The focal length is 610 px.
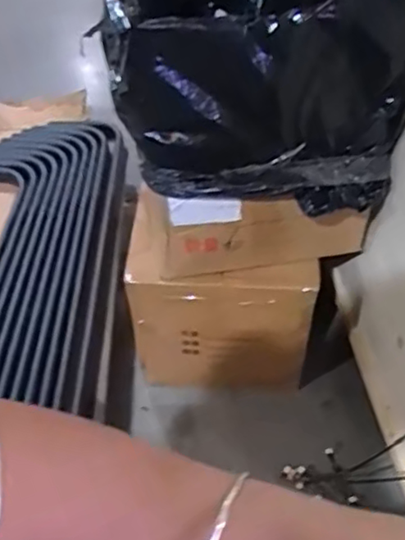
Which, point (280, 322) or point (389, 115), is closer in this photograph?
point (389, 115)

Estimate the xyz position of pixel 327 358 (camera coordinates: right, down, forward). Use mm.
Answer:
(274, 194, 1324)

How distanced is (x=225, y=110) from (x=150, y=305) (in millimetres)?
398

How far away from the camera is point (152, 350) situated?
114.1 centimetres

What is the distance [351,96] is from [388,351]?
0.46 metres

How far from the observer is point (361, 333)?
112.1 cm

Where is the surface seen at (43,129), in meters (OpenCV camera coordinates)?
(-0.380, -0.335, 1.517)

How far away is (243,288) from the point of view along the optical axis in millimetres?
993

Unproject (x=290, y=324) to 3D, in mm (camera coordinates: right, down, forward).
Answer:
(150, 94, 1033)

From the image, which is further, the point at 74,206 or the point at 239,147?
the point at 74,206

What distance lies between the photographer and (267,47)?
0.69 m

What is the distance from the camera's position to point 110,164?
1.51 metres

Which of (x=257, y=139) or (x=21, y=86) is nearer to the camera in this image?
(x=257, y=139)

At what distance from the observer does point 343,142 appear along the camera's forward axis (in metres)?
0.81

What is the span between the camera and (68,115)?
165.6 centimetres

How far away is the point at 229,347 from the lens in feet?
3.59

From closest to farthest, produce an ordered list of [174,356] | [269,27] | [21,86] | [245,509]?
[245,509], [269,27], [174,356], [21,86]

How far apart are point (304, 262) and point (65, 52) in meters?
1.45

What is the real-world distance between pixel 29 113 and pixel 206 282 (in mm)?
867

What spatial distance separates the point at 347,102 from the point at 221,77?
0.539 feet

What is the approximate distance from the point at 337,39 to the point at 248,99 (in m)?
0.12

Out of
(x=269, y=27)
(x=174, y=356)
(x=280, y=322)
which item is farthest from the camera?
(x=174, y=356)

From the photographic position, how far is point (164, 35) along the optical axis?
26.97 inches
